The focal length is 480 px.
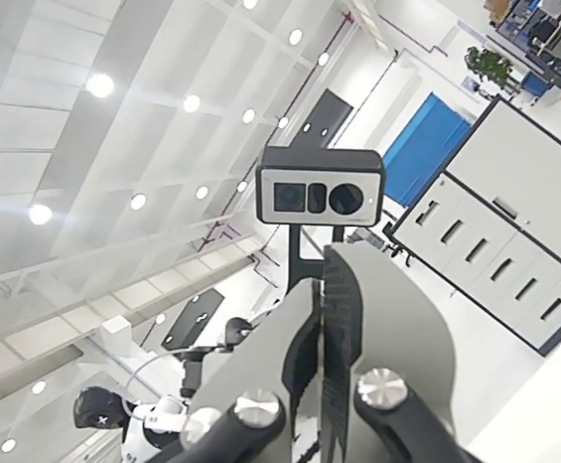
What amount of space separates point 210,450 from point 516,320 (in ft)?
6.75

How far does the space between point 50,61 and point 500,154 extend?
10.895 feet

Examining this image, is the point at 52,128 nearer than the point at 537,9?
Yes

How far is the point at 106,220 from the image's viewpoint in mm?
5361

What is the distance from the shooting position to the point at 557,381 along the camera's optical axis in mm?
448

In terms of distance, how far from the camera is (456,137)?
1.92 m

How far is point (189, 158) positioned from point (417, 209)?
14.424ft

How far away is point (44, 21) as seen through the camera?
347.3cm

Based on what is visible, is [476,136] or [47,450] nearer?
[476,136]

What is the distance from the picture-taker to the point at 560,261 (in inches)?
69.69

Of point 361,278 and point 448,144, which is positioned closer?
point 361,278

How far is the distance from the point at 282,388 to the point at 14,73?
4.08 metres

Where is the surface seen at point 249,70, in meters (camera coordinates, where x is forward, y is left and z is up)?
(5.935, 0.319, 1.932)

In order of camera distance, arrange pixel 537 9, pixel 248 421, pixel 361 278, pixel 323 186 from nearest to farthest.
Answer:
pixel 248 421
pixel 361 278
pixel 323 186
pixel 537 9

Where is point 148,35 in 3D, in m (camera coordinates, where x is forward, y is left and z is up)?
(4.360, 1.129, 1.719)

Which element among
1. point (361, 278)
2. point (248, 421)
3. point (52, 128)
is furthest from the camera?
point (52, 128)

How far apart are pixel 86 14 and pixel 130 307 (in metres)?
3.42

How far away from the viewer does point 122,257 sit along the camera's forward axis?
19.389ft

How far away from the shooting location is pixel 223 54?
17.717 feet

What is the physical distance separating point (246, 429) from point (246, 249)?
6.29 m

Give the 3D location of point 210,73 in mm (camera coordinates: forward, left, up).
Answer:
(5426, 718, 1732)

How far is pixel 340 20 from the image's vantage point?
21.203 ft

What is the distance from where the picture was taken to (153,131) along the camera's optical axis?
516.0cm
